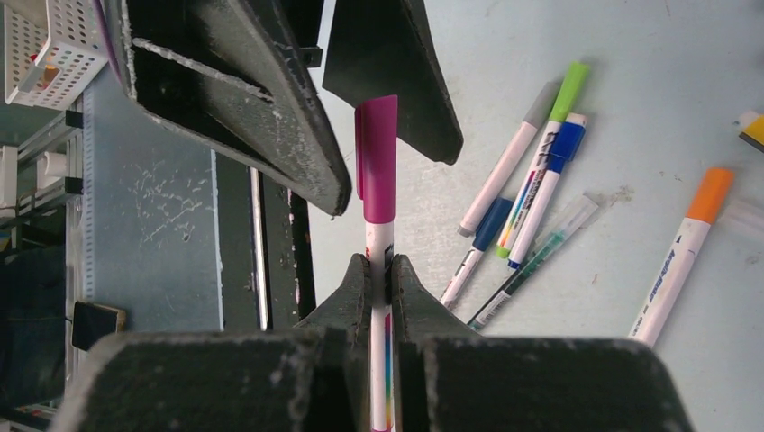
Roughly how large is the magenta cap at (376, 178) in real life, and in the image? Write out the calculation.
Physical size: about 4.1 cm
Edge pixels: (376, 99), (376, 222)
Size in pixels = 222 - 99 = 123 px
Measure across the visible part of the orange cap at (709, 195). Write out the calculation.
Physical size: about 3.0 cm
Edge pixels: (699, 220), (722, 168)
Size in pixels = sqrt((722 - 699)^2 + (220 - 168)^2) = 57 px
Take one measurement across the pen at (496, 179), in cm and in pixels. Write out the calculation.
Physical size: about 12.4 cm
Edge pixels: (462, 235), (557, 82)
Size in pixels = sqrt((557 - 462)^2 + (235 - 82)^2) = 180 px
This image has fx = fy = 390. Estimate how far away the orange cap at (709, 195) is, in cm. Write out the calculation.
Depth = focal length * physical size / size in pixels = 390 * 3.0 / 57 = 20.5 cm
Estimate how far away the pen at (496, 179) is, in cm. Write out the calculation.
Depth = focal length * physical size / size in pixels = 390 * 12.4 / 180 = 26.9 cm
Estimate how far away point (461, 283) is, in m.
0.289
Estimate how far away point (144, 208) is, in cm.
55.7
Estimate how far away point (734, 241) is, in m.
0.213
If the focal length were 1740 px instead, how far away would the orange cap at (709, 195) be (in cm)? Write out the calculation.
Depth = focal length * physical size / size in pixels = 1740 * 3.0 / 57 = 91.6 cm
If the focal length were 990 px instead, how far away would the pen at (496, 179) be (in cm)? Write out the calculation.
Depth = focal length * physical size / size in pixels = 990 * 12.4 / 180 = 68.2 cm
